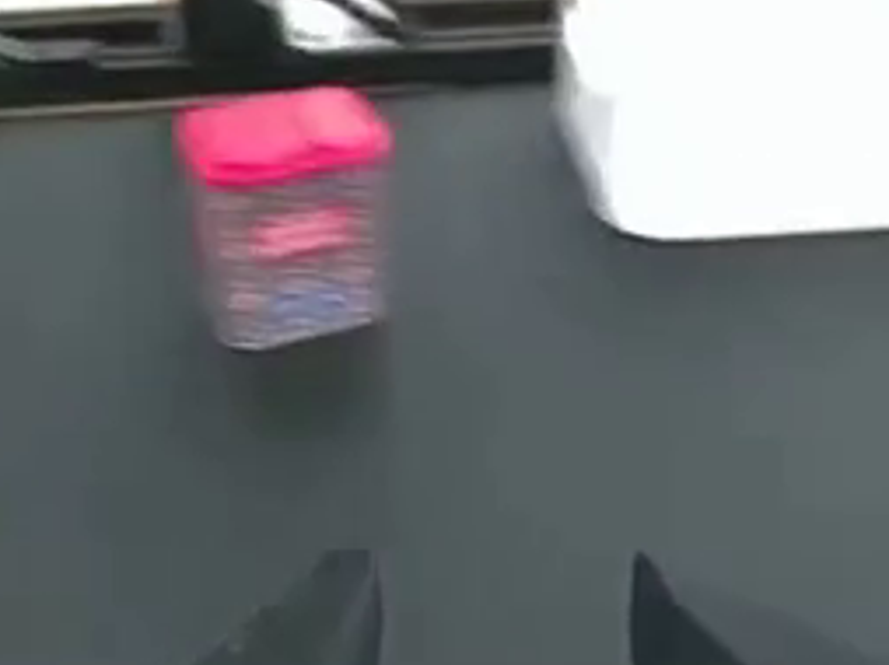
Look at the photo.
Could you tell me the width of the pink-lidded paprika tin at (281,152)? Somewhere near 6.5 centimeters.
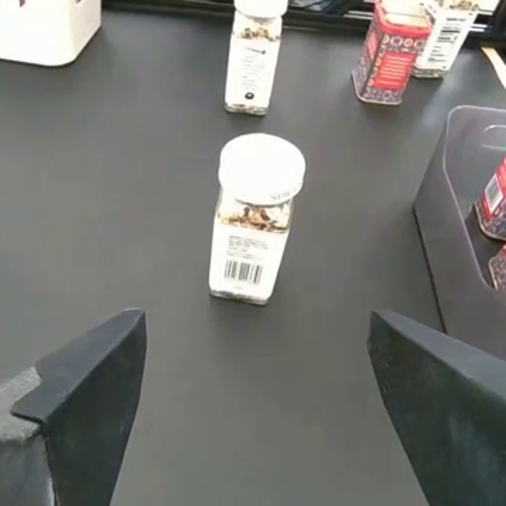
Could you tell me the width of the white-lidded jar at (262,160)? Somewhere near 4.2 centimeters.
